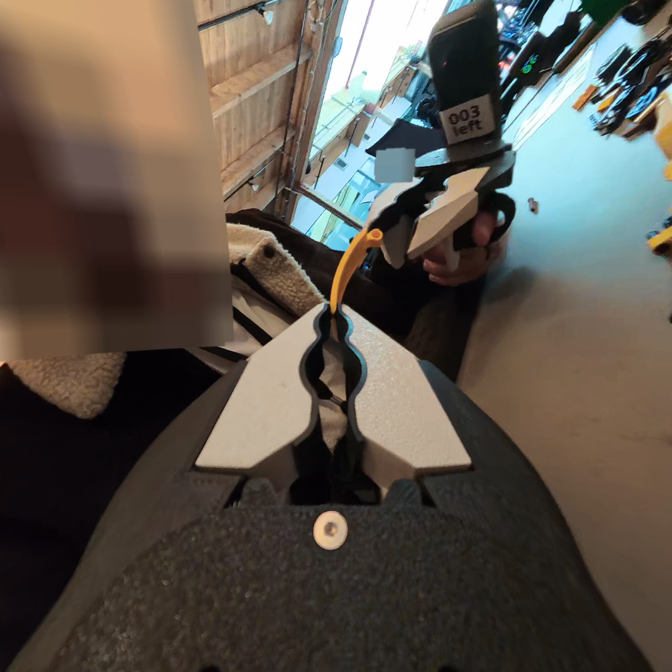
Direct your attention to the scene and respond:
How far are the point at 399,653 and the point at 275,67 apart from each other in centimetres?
559.5

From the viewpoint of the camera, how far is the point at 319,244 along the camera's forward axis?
1.408ft

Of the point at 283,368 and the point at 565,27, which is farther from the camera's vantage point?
the point at 565,27

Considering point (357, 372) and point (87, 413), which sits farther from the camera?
point (87, 413)

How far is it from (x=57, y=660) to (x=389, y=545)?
0.158 ft

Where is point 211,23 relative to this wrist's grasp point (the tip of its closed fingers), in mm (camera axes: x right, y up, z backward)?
(-1289, 3235, -2778)

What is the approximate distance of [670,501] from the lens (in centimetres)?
9.3

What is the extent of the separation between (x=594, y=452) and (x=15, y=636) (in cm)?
40.4

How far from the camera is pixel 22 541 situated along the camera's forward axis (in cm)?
22.9

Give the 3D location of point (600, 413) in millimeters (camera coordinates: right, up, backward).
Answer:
(119, -35, -127)

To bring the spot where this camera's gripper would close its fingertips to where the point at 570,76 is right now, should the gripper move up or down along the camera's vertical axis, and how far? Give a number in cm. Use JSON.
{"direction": "up", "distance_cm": 38.1}

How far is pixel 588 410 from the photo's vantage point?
13.2 cm

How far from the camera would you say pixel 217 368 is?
30.8 centimetres

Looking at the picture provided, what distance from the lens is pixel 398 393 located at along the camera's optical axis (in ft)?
0.27

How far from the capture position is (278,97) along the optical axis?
15.400ft

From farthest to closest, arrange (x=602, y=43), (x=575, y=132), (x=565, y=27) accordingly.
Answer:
(x=565, y=27)
(x=602, y=43)
(x=575, y=132)

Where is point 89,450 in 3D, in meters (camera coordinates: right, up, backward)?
(-0.217, -0.101, -0.248)

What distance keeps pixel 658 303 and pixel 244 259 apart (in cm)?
34.2

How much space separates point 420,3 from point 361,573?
7.37 meters

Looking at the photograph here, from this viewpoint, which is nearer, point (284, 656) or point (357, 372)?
point (284, 656)

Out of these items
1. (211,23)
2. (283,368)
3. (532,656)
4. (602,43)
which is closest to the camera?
(532,656)

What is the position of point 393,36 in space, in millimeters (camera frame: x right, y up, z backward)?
(989, 5142, -4842)

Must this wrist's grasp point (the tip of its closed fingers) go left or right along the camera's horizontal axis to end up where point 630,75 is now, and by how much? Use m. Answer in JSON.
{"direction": "right", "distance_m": 0.261}

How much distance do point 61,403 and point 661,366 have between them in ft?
1.31

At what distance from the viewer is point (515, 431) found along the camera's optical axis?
16.1 cm

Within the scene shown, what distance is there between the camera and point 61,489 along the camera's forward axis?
23.4 cm

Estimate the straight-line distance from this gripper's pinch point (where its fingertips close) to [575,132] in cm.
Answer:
37.4
